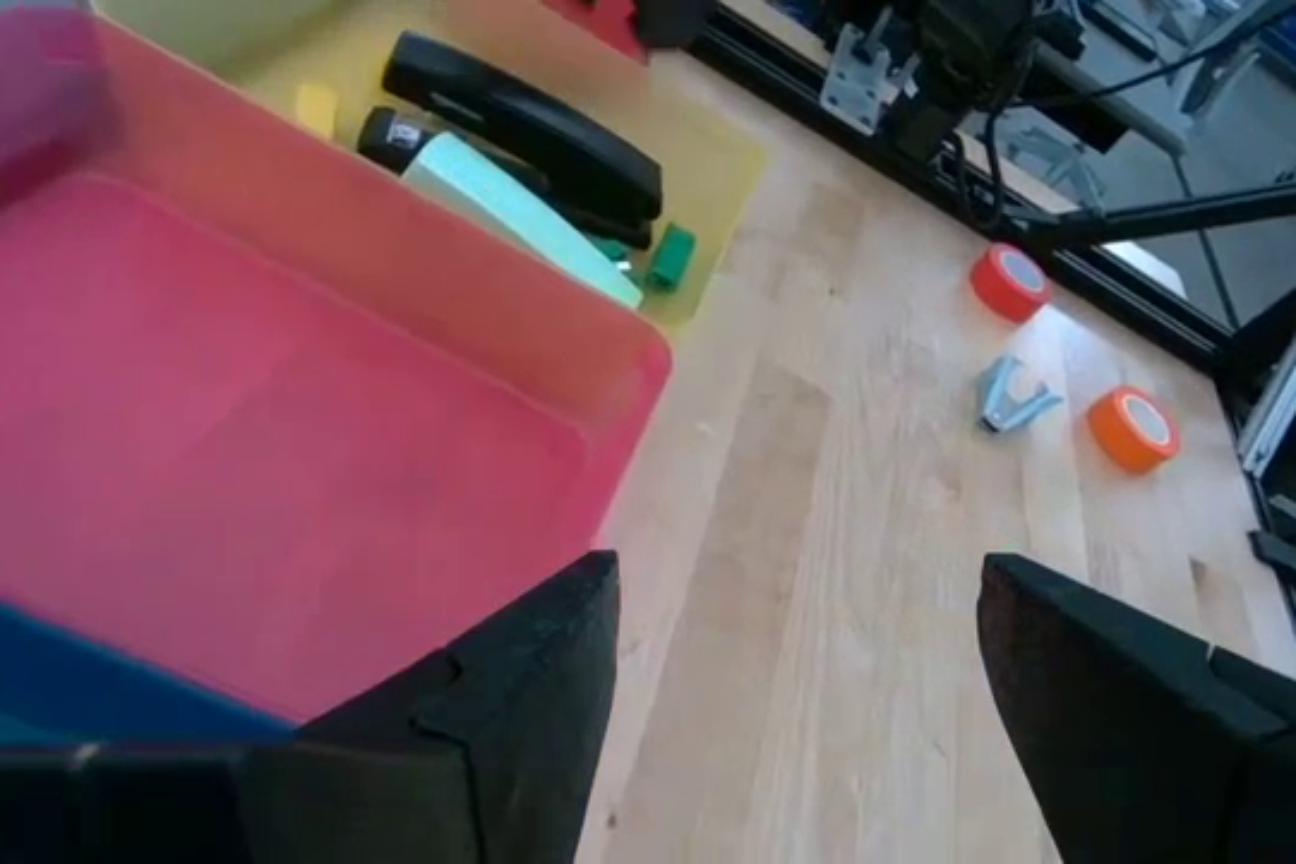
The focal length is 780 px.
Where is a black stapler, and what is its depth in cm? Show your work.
Location: (579, 166)
Endpoints: (392, 53), (655, 217)
Size in the image = √((655 - 392)² + (217 - 53)²) = 310 px
Real size ≈ 14.5 cm
Distance from the camera = focal length · real size / size in the image = 780 · 14.5 / 310 = 36.5 cm
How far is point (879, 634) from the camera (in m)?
0.364
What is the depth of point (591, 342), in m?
0.320
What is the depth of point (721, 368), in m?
0.419
